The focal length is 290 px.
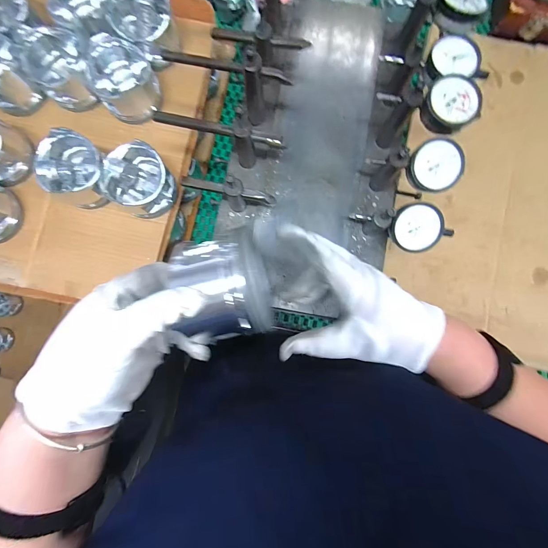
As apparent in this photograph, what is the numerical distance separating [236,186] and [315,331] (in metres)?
0.18

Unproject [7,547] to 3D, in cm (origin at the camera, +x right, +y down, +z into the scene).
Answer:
(-18.0, 18.5, 19.6)

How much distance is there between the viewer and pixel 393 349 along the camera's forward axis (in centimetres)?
22.8

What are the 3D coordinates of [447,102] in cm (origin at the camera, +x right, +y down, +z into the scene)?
(17.7, -17.4, 29.5)

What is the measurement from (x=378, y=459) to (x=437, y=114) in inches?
12.71

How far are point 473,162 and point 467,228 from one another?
5.33 inches

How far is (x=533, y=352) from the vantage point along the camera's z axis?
0.51 meters

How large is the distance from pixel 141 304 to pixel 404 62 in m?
0.38

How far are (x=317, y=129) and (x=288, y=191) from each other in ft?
0.30

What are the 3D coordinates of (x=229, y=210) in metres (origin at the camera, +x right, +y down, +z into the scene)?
(-0.057, -0.081, 0.375)

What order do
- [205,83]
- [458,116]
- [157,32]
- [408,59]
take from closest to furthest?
[458,116] < [408,59] < [157,32] < [205,83]

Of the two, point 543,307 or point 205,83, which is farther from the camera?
point 543,307

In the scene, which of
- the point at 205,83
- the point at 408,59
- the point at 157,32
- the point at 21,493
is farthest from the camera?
the point at 205,83

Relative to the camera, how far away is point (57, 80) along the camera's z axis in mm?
405

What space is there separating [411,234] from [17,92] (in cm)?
57.5

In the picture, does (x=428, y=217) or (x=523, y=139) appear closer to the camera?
(x=428, y=217)

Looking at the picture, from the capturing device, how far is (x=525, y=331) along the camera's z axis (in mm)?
518

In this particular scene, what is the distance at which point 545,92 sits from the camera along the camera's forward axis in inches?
22.01

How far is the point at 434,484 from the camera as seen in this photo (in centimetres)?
20.6

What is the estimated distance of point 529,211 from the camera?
1.763 ft

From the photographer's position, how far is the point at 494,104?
547 mm

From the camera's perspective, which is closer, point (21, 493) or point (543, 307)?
point (21, 493)

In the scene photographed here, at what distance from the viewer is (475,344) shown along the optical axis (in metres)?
0.25
